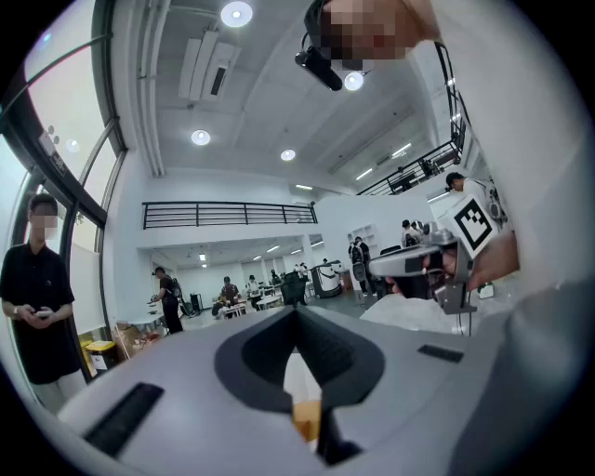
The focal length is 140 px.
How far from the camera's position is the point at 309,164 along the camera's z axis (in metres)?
6.658

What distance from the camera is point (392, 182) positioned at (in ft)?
16.855

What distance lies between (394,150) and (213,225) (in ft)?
31.885

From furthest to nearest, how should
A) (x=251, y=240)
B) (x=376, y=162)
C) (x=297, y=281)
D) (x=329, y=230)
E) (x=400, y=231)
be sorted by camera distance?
(x=376, y=162)
(x=329, y=230)
(x=251, y=240)
(x=400, y=231)
(x=297, y=281)

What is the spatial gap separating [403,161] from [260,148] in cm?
817.7

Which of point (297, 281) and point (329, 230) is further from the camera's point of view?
point (329, 230)

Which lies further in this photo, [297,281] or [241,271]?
[241,271]

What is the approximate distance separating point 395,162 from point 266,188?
787.0 centimetres

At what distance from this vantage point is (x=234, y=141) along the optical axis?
4.282 metres

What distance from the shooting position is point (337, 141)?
5496 mm

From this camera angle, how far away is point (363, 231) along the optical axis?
4.238 meters

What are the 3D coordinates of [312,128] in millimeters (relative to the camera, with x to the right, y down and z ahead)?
(630, -4303, 4645)

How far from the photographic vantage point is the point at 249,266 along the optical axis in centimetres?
782.0

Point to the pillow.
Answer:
(306, 419)

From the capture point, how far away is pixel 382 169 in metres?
7.498

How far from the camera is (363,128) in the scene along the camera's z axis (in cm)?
492.1

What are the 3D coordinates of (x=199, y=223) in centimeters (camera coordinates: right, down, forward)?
(-285.1, -43.7, 362.0)

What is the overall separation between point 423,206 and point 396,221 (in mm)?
922
